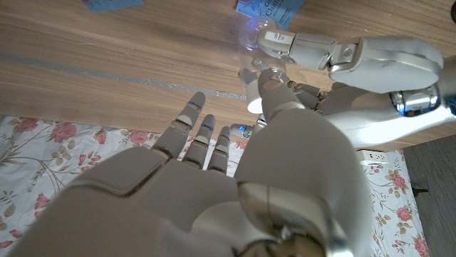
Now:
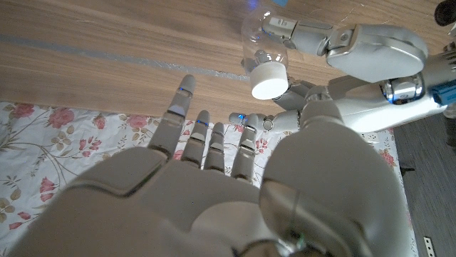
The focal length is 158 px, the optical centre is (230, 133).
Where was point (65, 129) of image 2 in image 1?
[66, 144]
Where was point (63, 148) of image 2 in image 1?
[62, 163]
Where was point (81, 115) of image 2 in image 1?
[83, 130]
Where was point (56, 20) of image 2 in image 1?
[60, 42]
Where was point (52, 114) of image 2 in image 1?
[55, 128]
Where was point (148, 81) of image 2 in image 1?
[149, 99]
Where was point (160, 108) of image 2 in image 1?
[161, 125]
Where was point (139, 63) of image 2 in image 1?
[140, 82]
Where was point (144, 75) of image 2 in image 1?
[145, 93]
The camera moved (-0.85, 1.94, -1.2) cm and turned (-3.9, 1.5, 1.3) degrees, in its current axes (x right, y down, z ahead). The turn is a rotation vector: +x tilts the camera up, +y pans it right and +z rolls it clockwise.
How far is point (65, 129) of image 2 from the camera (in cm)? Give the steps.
Match in image 1: (66, 144)
Lens distortion: small
Corrected for the turn = (66, 144) rotated by (3.9, -1.5, -1.3) degrees = (58, 137)
Shift in y = 137 - 129 = 8 px, too small to triangulate
Depth by eye ~ 47.4 cm
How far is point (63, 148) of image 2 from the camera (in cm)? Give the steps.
Match in image 1: (62, 163)
Lens distortion: small
Corrected for the turn = (62, 163) rotated by (3.9, -1.5, -1.3) degrees = (56, 157)
Shift in y = 157 - 148 = 9 px, too small to triangulate
Depth by eye ~ 45.9 cm
